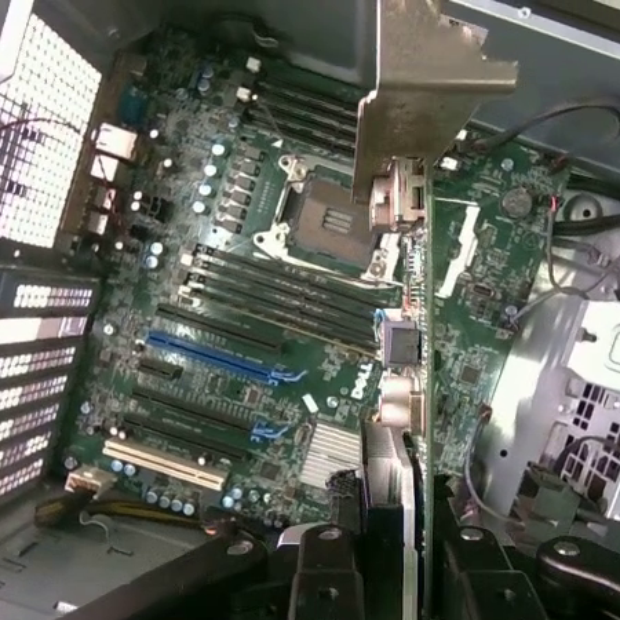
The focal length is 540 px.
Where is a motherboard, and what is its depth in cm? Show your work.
Pixel: (237, 365)
Edges: (214, 508), (362, 91)
Span in the image = sqrt((362 - 214)^2 + (508 - 91)^2) = 442 px
True span ≈ 30.8 cm
Depth = focal length * true span / span in the image = 540 * 30.8 / 442 = 37.6 cm
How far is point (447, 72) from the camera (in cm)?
9.3
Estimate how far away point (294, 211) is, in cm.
37.3
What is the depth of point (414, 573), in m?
0.116
